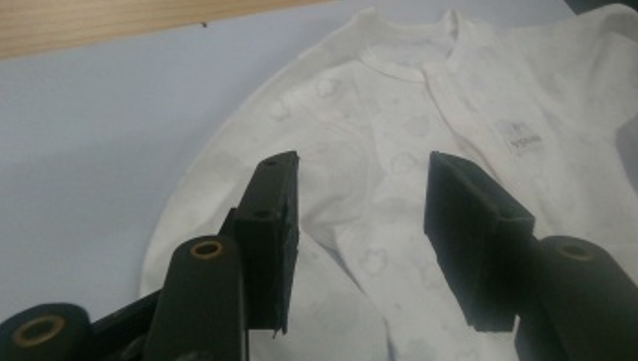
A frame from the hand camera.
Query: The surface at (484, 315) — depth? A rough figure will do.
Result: approximately 80 millimeters
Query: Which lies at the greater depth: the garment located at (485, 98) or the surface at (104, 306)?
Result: the garment located at (485, 98)
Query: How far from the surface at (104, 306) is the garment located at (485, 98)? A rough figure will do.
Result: approximately 267 millimeters
